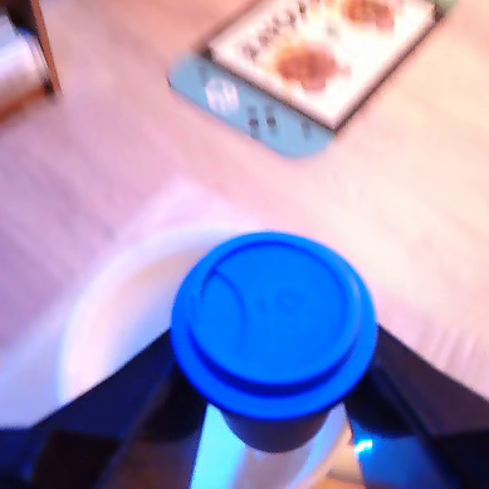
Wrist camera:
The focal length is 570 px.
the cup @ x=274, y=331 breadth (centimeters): 3.4
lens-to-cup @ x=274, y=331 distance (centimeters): 9.5
